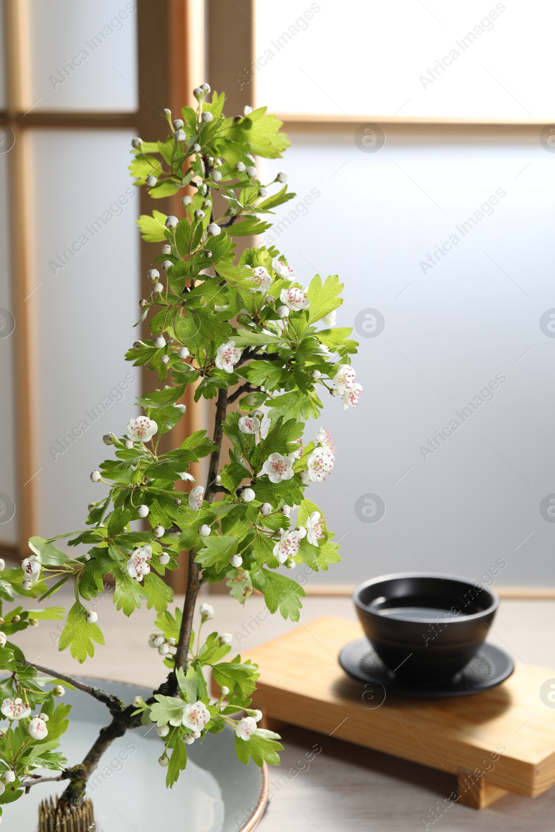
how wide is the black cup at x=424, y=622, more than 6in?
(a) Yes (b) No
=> b
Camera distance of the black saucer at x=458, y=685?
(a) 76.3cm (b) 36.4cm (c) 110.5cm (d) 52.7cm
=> a
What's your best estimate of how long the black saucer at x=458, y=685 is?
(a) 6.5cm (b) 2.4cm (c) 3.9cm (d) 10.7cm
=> d
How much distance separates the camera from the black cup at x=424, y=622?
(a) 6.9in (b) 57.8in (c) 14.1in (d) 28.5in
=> d
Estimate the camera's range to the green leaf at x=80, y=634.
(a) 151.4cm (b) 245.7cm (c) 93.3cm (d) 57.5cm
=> d
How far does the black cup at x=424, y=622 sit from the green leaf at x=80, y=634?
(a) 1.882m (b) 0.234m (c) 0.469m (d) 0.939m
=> b
